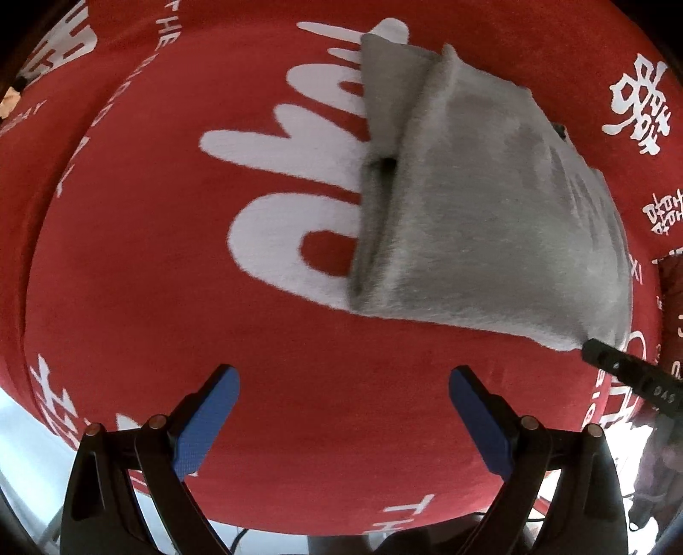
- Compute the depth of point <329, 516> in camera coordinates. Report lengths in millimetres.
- 158 mm.
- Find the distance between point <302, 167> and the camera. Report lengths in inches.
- 5.9 in.
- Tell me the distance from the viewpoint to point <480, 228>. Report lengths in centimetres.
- 15.4 cm.
